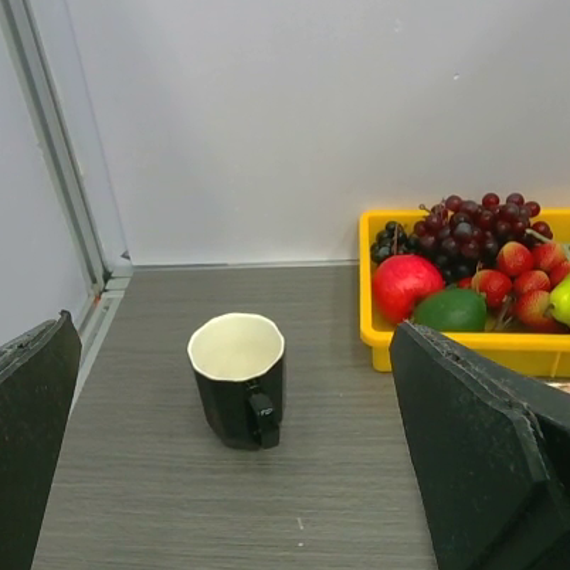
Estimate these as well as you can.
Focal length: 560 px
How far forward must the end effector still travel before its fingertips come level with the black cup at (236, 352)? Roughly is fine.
Approx. 19 centimeters.

